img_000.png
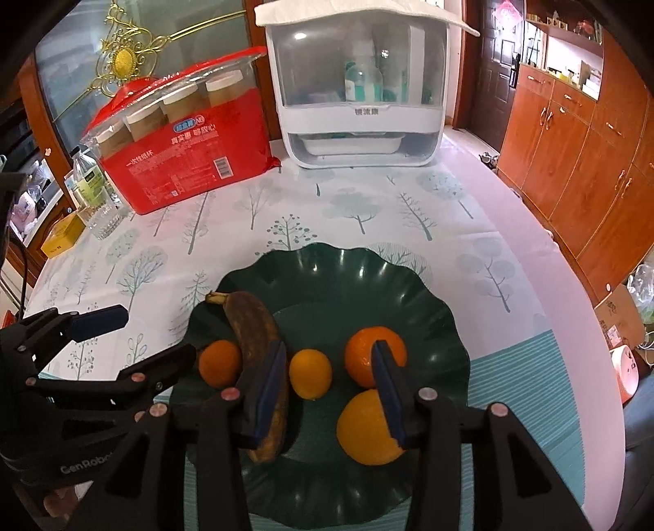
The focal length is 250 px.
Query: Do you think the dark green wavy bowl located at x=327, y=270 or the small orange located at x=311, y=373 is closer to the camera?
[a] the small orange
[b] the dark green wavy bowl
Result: a
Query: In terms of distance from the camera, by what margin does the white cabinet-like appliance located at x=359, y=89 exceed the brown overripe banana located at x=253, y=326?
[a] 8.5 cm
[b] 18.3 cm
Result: a
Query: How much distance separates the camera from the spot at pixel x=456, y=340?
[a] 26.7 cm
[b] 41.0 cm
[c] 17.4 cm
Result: c
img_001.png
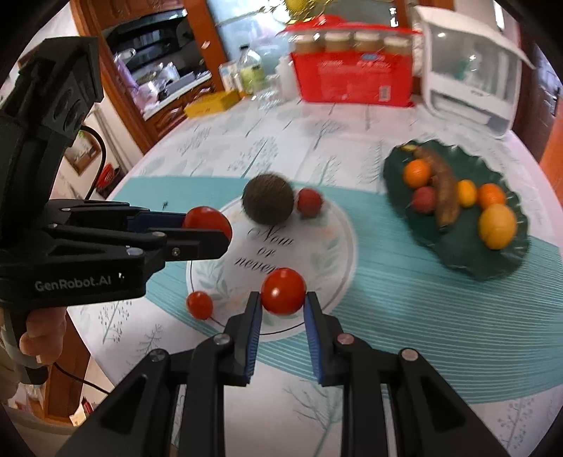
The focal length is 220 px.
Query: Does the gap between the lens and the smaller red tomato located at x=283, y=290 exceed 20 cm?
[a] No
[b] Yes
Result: a
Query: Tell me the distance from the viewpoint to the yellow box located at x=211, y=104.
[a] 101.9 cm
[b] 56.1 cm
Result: b
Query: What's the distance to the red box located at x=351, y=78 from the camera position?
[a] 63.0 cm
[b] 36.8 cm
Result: b
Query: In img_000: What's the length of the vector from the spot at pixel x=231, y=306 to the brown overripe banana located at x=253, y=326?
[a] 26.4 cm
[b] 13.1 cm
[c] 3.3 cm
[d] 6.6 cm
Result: c
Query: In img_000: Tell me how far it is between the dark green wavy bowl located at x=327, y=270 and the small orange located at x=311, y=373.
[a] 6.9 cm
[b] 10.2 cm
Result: b
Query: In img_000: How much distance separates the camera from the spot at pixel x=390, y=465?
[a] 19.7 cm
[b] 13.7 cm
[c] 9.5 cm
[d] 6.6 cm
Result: b
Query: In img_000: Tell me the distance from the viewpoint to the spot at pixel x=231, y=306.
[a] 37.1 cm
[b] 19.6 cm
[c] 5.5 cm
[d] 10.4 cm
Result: b
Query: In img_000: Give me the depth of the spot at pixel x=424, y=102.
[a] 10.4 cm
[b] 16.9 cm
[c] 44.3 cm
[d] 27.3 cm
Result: d
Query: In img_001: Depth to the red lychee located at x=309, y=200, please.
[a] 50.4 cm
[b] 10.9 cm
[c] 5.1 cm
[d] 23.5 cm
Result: d
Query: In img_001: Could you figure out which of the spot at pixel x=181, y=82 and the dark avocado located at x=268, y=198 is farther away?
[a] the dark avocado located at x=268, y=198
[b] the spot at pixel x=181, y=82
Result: b
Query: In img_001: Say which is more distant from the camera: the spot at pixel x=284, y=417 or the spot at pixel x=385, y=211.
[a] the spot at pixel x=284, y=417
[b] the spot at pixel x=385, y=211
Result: b
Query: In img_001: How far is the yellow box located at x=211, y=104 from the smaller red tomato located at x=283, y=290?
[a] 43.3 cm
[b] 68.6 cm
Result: b
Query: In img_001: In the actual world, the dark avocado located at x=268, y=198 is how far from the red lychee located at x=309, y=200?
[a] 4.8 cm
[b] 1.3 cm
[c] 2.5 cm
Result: a
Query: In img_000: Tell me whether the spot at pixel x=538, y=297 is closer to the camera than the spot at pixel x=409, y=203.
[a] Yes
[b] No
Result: a
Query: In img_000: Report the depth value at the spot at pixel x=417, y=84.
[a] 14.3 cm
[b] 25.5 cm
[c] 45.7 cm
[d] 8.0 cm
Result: b
